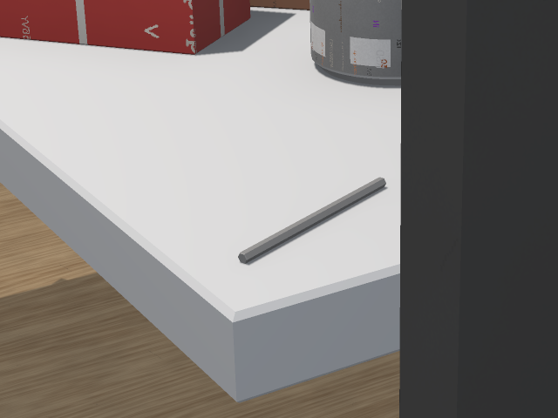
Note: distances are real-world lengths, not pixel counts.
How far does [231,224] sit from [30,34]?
246 millimetres

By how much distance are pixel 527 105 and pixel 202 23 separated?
381mm

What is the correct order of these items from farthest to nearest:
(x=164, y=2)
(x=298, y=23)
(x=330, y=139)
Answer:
(x=298, y=23) > (x=164, y=2) > (x=330, y=139)

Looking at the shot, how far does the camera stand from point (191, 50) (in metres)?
0.62

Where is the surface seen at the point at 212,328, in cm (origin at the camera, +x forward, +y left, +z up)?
(39.7, 2.0, -3.5)

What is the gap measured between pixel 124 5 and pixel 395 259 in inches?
10.15

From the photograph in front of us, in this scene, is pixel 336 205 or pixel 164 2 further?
pixel 164 2

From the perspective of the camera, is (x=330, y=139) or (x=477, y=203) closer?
(x=477, y=203)

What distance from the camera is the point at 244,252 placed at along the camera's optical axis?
0.41m

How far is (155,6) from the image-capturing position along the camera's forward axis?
615 mm

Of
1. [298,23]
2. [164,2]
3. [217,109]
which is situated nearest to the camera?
[217,109]

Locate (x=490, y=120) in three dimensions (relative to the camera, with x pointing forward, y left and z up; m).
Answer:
(0.250, -0.039, 0.016)

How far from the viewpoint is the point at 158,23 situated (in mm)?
618

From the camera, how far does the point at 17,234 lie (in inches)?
79.97

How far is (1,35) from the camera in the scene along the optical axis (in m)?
0.65

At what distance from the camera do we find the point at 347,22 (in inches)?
22.06

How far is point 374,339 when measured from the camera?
41.2 cm

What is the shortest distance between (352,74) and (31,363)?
1179 mm

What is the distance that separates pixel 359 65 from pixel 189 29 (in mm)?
91

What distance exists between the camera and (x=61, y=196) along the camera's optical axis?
1.612 feet

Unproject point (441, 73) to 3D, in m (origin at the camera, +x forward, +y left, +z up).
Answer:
(0.250, -0.030, 0.025)

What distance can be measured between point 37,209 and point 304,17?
20.7cm

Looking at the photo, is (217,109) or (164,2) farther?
(164,2)
